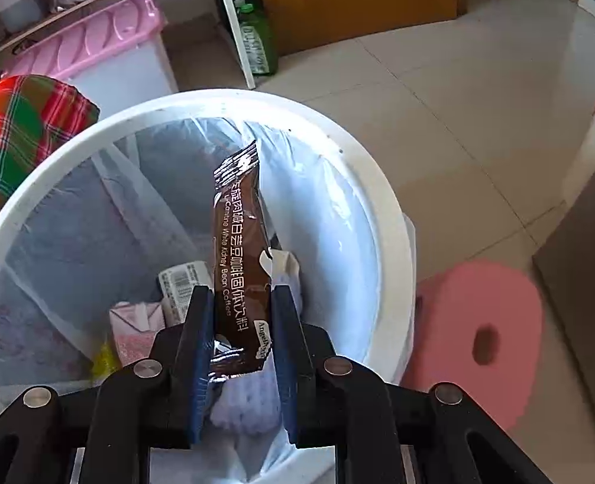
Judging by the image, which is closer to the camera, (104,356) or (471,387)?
(104,356)

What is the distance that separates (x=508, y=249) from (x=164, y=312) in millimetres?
710

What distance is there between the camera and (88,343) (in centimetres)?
23.2

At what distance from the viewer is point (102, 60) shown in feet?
2.242

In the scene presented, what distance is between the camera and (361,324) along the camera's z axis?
15.8 centimetres

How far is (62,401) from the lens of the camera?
0.067m

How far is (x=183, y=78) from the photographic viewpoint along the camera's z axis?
106.8cm

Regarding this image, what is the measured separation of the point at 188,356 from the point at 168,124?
18.4 centimetres

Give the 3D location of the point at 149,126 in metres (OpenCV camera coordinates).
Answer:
(-0.098, -0.077, 0.221)

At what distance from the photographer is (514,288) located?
46.2cm

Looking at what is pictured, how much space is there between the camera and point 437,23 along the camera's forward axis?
1146 mm

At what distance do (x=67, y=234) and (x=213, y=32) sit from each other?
1.241 metres

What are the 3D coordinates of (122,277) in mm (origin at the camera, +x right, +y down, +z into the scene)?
(-136, 30, 262)

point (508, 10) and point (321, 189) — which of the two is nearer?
point (321, 189)

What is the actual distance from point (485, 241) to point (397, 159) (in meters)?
0.286

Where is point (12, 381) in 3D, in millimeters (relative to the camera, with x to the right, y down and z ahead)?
(-152, 84, 146)

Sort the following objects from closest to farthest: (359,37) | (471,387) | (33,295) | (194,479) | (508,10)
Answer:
(194,479) < (33,295) < (471,387) < (359,37) < (508,10)

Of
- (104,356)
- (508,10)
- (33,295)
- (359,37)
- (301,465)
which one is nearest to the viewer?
(301,465)

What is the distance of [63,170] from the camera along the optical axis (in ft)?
0.672

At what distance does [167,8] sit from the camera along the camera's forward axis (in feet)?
3.381

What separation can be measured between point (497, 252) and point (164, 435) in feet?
2.543

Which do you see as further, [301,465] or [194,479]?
[194,479]

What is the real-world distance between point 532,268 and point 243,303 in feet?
2.477
